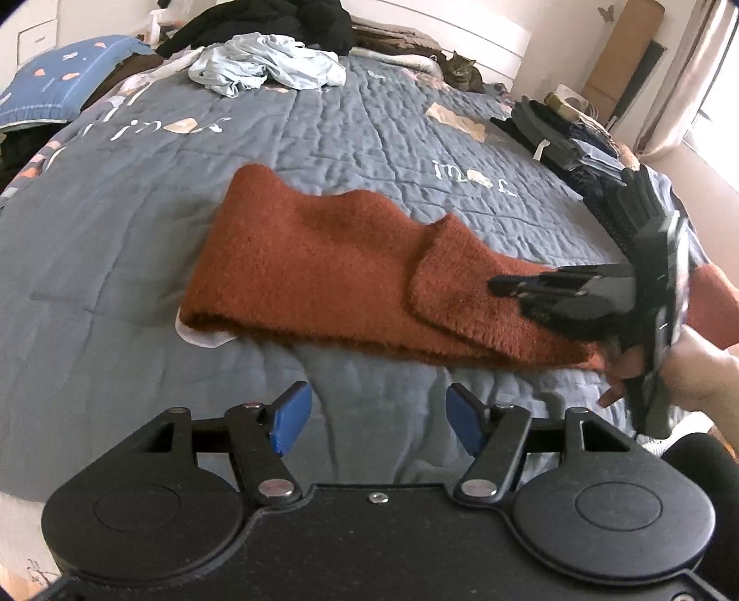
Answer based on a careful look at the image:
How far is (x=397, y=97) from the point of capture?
0.862m

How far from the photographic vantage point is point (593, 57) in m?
1.468

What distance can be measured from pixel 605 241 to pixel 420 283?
1.975 feet

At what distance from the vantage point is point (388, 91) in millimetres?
887

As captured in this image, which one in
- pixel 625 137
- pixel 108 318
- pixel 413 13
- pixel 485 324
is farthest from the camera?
pixel 625 137

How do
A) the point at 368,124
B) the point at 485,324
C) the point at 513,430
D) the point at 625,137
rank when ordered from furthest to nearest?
the point at 625,137 → the point at 368,124 → the point at 485,324 → the point at 513,430

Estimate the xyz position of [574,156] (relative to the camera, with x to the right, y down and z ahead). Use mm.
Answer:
(543, -418, 789)

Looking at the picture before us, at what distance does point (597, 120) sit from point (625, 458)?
233.6 centimetres

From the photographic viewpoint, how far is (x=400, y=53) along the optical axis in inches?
48.32

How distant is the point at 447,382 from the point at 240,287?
0.187 m

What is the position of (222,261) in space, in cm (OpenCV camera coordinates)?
(-12.0, -3.4, 24.7)

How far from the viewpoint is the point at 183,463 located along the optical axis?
6.1cm

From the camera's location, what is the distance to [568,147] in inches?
31.18

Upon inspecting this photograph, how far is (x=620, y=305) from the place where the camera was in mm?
209

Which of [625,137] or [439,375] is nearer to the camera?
[439,375]

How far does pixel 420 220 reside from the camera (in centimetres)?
44.3

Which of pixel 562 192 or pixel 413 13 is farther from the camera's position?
pixel 413 13

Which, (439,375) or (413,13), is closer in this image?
(439,375)

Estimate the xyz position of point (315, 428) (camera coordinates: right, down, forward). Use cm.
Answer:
(-4.5, 8.5, 23.1)

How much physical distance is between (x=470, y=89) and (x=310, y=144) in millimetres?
1318

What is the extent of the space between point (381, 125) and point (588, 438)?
70.9cm

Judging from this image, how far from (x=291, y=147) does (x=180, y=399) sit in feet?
1.311

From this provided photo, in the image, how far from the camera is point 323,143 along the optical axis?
0.506 meters
